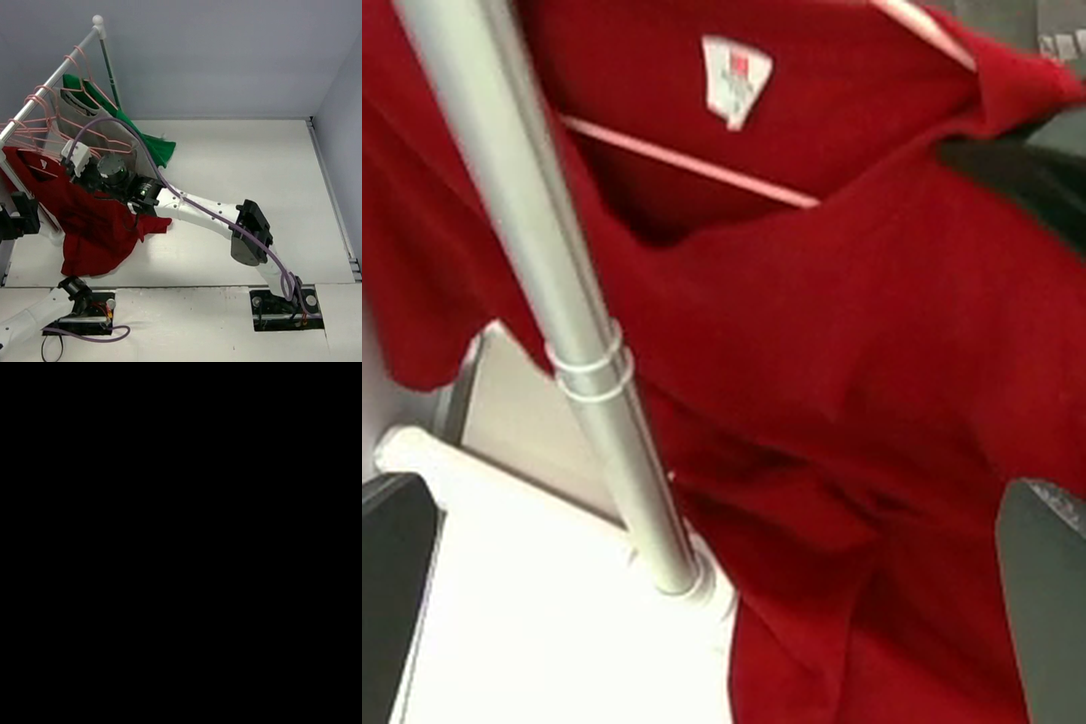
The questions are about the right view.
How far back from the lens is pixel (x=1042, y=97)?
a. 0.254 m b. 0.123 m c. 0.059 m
a

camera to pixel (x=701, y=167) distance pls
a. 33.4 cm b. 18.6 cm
a

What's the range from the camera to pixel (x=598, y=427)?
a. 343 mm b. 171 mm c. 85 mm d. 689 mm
a

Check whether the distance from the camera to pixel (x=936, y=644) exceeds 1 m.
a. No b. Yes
a

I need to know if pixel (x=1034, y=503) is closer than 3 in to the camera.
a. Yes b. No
b

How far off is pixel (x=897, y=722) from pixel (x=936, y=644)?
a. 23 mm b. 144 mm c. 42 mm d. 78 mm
c

